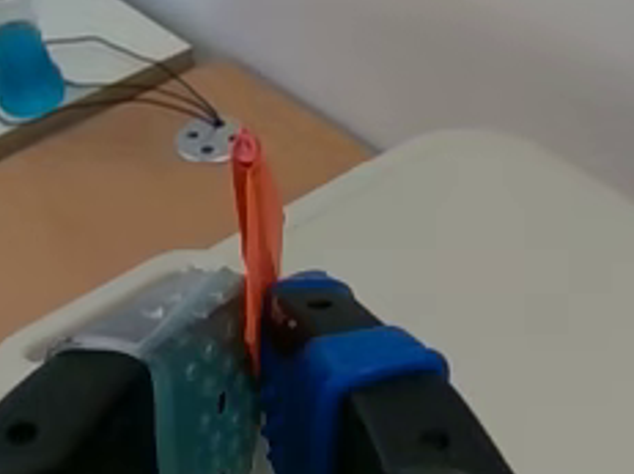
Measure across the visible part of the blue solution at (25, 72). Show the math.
True span ≈ 9.2 cm
Endpoints: (9, 23), (39, 114)
Span in pixels = √((39 - 9)² + (114 - 23)²) = 96 px
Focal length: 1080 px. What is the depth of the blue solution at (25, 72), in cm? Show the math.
Depth = focal length · true span / span in pixels = 1080 · 9.2 / 96 = 103.5 cm
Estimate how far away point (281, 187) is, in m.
0.994
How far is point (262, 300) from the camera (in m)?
0.125
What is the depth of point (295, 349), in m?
0.113
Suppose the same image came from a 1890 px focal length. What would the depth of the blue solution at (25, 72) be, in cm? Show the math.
Depth = focal length · true span / span in pixels = 1890 · 9.2 / 96 = 181.1 cm
